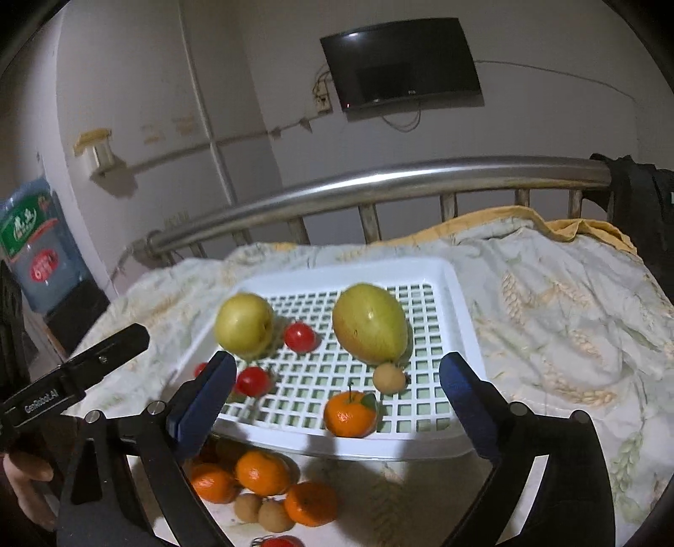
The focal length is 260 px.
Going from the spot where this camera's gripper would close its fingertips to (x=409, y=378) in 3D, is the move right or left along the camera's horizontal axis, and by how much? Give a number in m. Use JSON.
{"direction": "right", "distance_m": 0.065}

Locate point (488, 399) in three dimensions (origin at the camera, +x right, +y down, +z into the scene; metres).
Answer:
(0.052, 0.040, 0.070)

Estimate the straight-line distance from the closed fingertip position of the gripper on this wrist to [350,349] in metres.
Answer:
0.101

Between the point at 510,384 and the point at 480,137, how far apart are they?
4.569 ft

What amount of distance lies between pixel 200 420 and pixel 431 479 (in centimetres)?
16.2

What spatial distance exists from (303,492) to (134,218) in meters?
0.841

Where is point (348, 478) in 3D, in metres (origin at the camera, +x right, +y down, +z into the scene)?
(0.010, 0.148, 0.153)

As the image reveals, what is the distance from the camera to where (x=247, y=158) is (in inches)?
46.51

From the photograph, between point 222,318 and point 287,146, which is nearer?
point 222,318

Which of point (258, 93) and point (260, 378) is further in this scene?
point (258, 93)

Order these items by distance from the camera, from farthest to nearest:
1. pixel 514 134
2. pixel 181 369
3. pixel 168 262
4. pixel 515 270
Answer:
1. pixel 514 134
2. pixel 168 262
3. pixel 515 270
4. pixel 181 369

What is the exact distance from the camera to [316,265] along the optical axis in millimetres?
401

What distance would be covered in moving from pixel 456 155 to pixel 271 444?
4.836 feet

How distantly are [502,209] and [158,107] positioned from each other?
1.095m

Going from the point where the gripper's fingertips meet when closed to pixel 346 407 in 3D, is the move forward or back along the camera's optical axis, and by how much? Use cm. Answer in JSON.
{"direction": "forward", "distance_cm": 4.2}

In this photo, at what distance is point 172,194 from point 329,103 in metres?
0.946

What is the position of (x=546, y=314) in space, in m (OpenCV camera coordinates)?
(0.234, 0.037, 0.215)

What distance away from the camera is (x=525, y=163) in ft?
1.016

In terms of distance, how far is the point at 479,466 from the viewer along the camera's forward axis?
0.129m

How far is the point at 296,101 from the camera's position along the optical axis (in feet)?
3.929

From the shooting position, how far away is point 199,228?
1.695ft

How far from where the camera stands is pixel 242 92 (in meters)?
1.083

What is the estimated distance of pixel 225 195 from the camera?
1.032 meters

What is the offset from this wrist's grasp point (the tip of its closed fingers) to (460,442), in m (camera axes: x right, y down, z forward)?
(0.080, 0.068, 0.001)

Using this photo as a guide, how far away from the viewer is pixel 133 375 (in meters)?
0.293

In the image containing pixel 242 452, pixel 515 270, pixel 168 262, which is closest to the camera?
pixel 242 452

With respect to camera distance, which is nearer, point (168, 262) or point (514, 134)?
point (168, 262)
